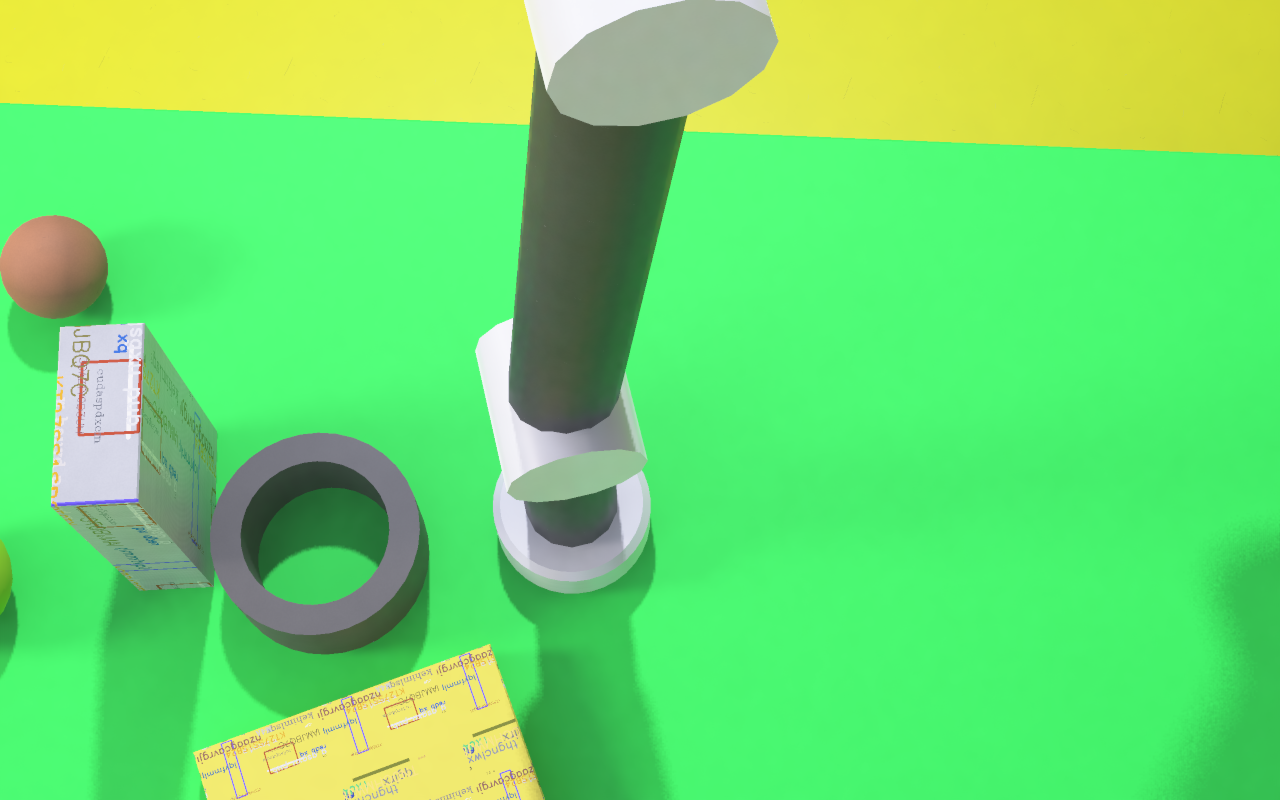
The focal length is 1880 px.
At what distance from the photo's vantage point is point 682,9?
47.3 centimetres

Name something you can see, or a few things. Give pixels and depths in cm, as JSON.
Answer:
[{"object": "box", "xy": [133, 457], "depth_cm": 85.3}]

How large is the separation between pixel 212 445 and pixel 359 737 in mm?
183

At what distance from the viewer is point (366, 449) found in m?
0.975

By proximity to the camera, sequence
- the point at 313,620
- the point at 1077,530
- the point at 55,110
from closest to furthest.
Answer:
the point at 313,620 < the point at 1077,530 < the point at 55,110

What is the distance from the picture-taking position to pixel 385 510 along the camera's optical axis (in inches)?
39.66

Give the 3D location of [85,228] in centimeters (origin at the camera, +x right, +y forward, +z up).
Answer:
(-30.3, 102.5, 9.4)

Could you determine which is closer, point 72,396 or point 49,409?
point 72,396

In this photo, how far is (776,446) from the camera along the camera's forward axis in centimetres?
102.7

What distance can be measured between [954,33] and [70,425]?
1.154m

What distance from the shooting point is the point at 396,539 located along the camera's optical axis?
959 mm

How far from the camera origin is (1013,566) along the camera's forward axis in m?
1.005

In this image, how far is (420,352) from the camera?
104.4 cm

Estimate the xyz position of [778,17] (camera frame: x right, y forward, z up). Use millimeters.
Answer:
(133, 1804, 368)

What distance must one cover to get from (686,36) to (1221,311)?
0.651 m

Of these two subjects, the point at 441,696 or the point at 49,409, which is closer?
the point at 441,696

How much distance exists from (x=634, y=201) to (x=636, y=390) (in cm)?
44.4

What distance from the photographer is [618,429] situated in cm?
80.5
